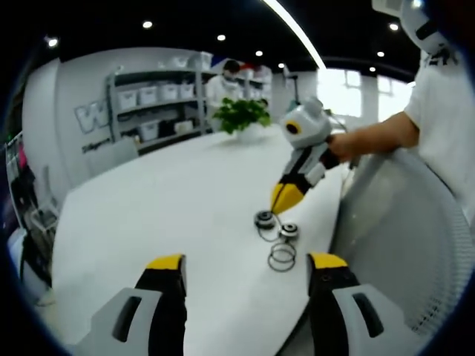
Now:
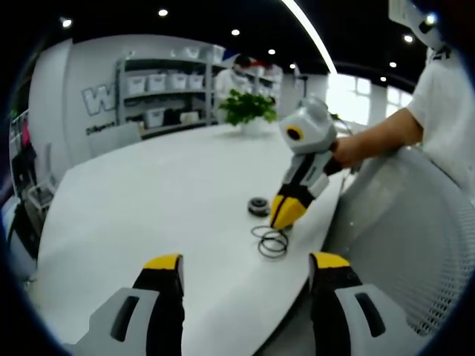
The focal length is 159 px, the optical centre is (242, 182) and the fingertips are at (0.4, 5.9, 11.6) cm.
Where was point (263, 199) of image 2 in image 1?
[268, 212]
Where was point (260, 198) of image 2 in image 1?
[266, 211]
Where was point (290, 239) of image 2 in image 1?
[297, 248]
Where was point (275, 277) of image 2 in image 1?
[284, 288]
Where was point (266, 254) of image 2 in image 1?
[276, 268]
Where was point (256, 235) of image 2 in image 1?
[264, 248]
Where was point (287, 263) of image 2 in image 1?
[296, 274]
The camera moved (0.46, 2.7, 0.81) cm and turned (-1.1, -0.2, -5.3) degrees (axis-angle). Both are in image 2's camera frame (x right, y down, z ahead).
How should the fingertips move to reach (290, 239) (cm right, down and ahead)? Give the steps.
Match in image 1: (297, 248)
Lens distortion: too large to triangulate
Depth ≈ 23.9 cm
Right of the camera ≈ 7.9 cm
Down from the camera ≈ 9.4 cm
Offset = (right, down, depth) - fingertips = (7.9, 9.4, 23.9) - (0.4, 5.9, 11.6) = (7.5, 3.5, 12.3) cm
Is that point where the fingertips would close? no
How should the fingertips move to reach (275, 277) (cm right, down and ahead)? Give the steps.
Match in image 1: (284, 288)
Lens distortion: too large to triangulate
Depth ≈ 17.9 cm
Right of the camera ≈ 4.4 cm
Down from the camera ≈ 12.6 cm
Offset = (right, down, depth) - fingertips = (4.4, 12.6, 17.9) - (0.4, 5.9, 11.6) = (4.0, 6.7, 6.3) cm
Is that point where the fingertips would close? no
